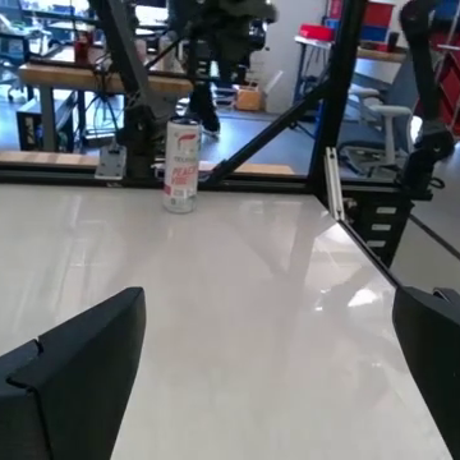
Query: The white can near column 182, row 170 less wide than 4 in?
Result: yes
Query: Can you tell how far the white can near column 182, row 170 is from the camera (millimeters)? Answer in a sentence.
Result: The camera is separated from the white can near column 182, row 170 by 713 mm.
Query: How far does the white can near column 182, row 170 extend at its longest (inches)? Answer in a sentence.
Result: Tip to tip, the white can near column 182, row 170 measures about 6.6 in.
